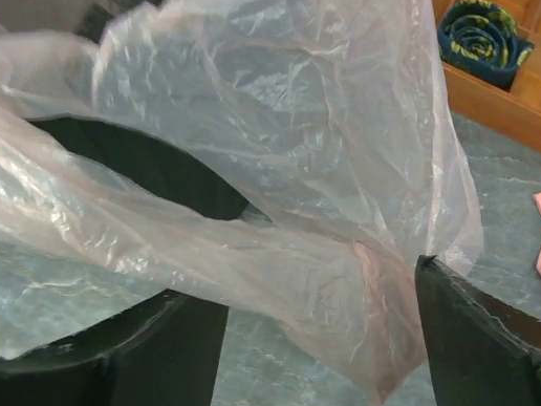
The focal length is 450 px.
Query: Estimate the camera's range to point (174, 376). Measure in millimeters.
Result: 97
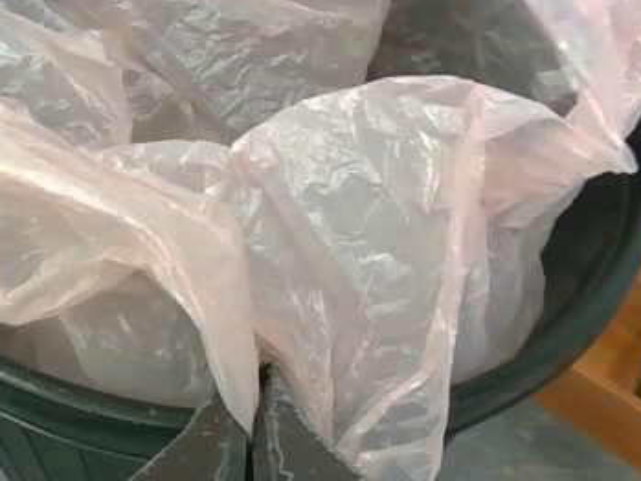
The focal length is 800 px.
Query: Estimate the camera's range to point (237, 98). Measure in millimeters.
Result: 220
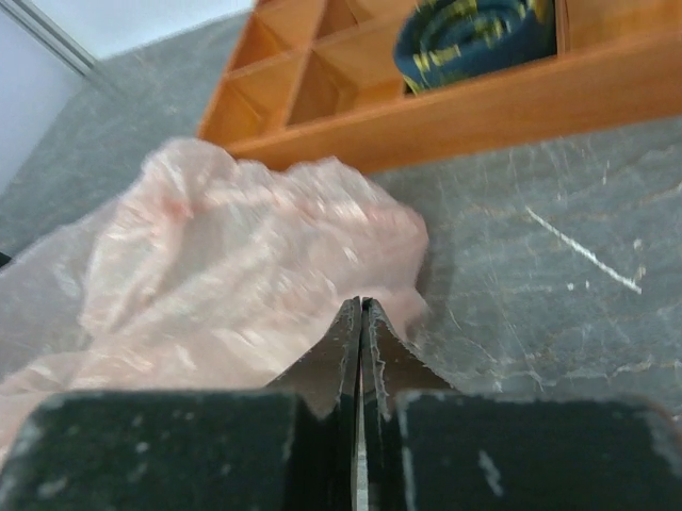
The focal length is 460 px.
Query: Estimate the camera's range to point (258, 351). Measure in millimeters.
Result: 223
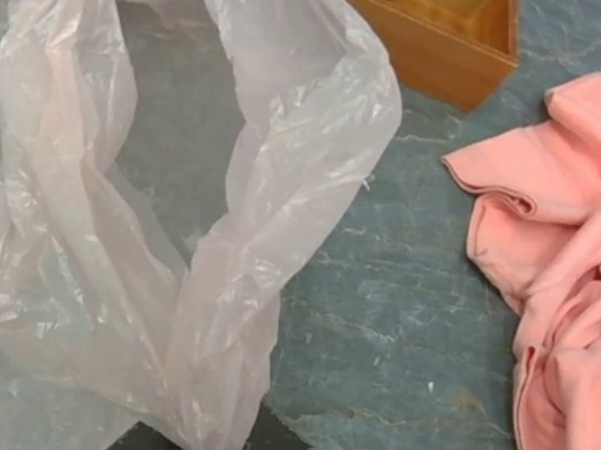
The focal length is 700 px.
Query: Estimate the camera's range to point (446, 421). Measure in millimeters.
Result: 367
